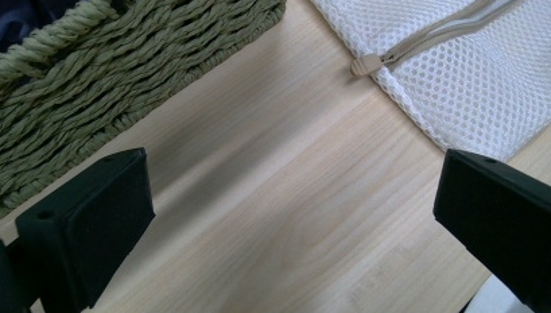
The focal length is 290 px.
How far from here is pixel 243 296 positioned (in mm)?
135

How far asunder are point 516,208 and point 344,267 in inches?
3.48

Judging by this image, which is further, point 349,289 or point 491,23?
point 491,23

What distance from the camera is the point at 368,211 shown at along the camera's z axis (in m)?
0.15

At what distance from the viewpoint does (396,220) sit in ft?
0.49

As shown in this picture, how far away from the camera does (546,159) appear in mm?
168

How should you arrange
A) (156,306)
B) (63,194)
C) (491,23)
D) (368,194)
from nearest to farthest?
(63,194), (156,306), (368,194), (491,23)

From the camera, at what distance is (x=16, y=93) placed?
8.7 centimetres

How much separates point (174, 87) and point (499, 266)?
146 millimetres

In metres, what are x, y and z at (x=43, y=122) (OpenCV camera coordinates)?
(-0.085, -0.013, 0.106)

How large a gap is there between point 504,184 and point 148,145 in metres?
0.14

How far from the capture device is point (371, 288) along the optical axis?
14.1 centimetres

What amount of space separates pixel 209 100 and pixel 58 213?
0.356 ft

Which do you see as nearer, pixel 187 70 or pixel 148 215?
pixel 148 215

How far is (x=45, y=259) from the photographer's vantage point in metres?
0.06

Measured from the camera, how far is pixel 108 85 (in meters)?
0.11

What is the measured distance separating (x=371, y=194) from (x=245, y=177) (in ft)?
0.21

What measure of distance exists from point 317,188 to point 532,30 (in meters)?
0.17

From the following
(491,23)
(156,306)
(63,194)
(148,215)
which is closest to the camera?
(63,194)

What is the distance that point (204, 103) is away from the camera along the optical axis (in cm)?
15.6

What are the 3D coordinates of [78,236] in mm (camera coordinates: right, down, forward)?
(-40, 16, 59)

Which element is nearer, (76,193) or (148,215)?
(76,193)

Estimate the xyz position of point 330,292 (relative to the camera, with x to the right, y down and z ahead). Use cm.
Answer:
(2.6, 6.4, 13.9)
